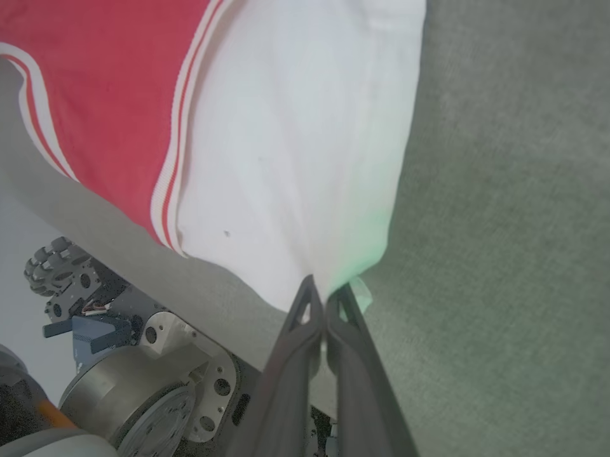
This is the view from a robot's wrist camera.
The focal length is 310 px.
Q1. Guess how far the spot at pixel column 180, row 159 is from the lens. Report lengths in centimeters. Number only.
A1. 15.8

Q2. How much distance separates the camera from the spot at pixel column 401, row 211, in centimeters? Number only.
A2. 13.1

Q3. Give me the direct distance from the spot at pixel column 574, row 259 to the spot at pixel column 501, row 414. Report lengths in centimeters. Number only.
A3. 7.2

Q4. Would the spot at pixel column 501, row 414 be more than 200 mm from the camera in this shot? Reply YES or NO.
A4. NO.

